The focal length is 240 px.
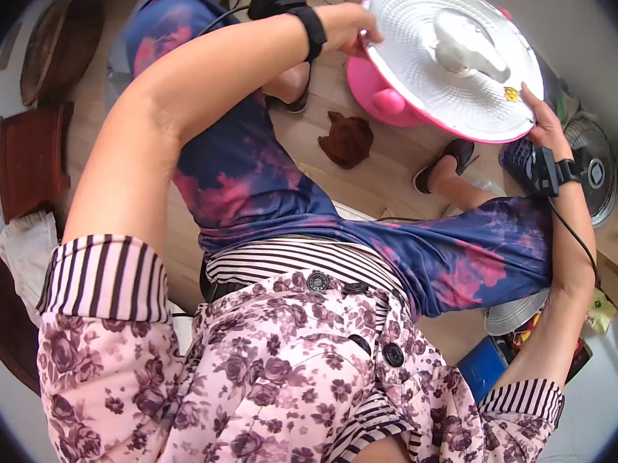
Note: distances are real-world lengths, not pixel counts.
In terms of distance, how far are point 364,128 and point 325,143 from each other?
0.370 feet

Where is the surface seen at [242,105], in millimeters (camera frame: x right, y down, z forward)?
(-81, -151, 251)

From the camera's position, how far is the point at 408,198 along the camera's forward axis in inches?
26.13

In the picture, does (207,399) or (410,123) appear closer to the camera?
(207,399)

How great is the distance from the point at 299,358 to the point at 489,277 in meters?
0.320

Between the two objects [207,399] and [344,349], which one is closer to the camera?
[207,399]

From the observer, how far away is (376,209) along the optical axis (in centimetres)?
70.1

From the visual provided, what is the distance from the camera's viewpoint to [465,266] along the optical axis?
0.311 m

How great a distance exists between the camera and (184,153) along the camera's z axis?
0.219m

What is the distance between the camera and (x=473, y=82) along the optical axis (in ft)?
0.930

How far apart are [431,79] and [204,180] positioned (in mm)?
375

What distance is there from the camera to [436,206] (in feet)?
2.177

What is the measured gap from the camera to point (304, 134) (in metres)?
0.616

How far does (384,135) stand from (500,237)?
16.69 inches

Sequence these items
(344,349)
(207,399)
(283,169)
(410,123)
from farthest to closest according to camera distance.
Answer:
(410,123)
(283,169)
(344,349)
(207,399)

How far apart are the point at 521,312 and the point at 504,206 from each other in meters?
0.586

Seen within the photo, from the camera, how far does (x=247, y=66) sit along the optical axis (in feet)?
0.532

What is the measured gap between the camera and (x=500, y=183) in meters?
0.603

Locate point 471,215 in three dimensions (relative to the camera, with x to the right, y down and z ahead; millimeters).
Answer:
(309, -29, 377)

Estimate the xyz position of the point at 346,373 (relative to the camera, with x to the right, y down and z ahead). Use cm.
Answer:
(2.3, 8.7, 12.6)

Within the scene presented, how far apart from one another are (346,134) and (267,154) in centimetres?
32.4

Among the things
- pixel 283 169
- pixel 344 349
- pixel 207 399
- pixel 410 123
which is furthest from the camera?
pixel 410 123
